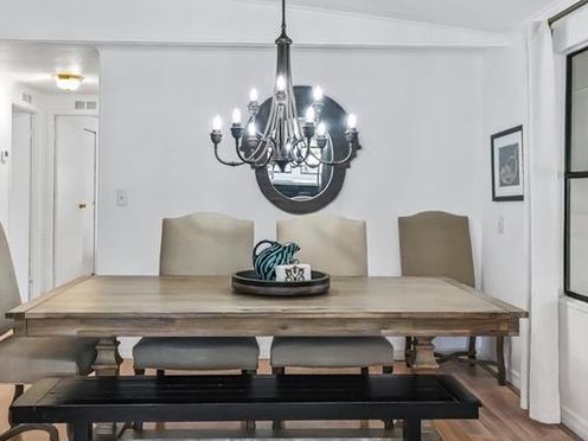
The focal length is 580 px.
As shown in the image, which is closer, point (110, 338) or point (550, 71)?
point (110, 338)

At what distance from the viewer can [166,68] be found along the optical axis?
3986mm

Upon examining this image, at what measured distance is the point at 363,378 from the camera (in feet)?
7.98

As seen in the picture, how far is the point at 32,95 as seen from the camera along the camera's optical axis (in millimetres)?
5563

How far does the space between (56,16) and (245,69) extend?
1.29 meters

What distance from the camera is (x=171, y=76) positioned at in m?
3.99

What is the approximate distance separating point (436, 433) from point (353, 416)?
0.69m

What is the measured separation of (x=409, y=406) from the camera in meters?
2.15

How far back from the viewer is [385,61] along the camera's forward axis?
4.11 m

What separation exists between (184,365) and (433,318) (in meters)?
1.14

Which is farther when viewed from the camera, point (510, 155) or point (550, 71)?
point (510, 155)

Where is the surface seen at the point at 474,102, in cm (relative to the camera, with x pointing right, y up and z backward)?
(128, 85, -416)

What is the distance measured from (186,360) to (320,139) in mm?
1238

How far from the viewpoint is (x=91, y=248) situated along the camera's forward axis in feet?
21.6

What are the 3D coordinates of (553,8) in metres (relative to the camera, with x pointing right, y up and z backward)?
(1.41, 1.16, -3.18)

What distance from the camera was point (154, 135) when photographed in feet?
13.1

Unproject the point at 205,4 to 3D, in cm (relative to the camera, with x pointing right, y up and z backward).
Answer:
(-59, 143, -377)

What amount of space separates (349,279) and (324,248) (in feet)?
1.07

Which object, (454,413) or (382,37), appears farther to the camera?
(382,37)

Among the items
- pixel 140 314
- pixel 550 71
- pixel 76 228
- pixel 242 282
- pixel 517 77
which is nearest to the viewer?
pixel 140 314

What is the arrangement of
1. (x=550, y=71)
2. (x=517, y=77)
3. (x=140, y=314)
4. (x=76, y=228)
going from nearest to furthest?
(x=140, y=314) < (x=550, y=71) < (x=517, y=77) < (x=76, y=228)

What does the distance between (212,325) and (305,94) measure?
2.32 metres

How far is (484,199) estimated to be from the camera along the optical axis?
411 centimetres
